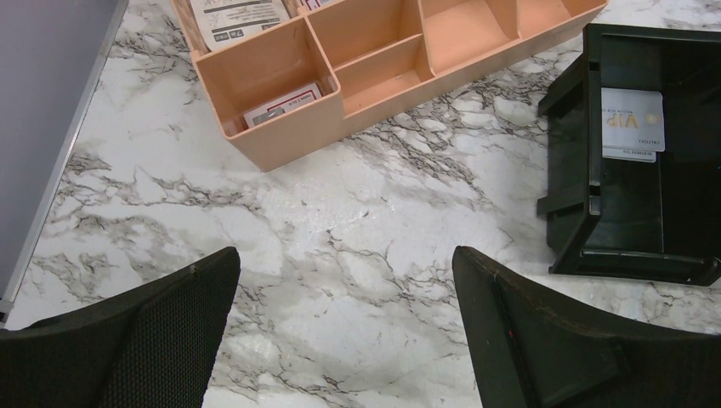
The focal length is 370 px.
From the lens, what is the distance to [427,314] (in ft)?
1.009

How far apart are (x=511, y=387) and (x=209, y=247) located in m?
0.282

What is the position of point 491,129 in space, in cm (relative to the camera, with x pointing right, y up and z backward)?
(11.5, 7.1, -33.1)

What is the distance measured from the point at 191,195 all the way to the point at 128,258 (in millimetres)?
76

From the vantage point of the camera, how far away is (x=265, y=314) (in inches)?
12.14

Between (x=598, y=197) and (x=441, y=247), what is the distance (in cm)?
12.3

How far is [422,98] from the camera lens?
0.322 m

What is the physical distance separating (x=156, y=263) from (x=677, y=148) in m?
0.456

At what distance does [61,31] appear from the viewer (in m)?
0.333

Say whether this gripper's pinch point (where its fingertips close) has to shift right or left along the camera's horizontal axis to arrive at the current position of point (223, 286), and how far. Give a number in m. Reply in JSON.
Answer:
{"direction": "left", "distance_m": 0.043}

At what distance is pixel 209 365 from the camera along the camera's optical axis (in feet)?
0.390

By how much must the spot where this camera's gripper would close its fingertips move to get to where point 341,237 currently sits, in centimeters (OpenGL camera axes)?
(-1.2, -0.6, -16.9)

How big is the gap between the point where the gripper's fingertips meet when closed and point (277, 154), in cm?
17.4

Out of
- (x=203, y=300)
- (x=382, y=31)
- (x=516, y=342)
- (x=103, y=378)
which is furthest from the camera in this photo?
(x=382, y=31)

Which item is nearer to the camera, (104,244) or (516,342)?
(516,342)

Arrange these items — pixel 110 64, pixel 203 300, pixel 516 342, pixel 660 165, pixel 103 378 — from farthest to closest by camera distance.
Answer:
pixel 110 64 → pixel 660 165 → pixel 203 300 → pixel 516 342 → pixel 103 378

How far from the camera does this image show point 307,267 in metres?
0.314

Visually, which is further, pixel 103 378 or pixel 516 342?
pixel 516 342

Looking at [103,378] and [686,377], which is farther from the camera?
[103,378]

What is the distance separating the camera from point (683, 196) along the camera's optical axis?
0.984ft

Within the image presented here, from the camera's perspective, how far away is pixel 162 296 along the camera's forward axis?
0.301 ft

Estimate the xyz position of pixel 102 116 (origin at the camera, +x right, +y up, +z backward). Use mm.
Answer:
(-241, 85, -336)

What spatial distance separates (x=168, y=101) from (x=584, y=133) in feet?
1.147

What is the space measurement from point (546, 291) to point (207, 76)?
0.255 meters

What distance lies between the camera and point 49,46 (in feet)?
1.069

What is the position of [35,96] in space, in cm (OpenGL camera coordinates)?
(-29.1, 9.9, -32.3)

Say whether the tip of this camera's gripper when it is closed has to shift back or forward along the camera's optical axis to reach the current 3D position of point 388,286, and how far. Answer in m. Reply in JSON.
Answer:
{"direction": "forward", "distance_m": 0.162}
